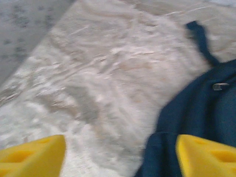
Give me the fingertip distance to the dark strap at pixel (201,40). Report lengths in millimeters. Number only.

293

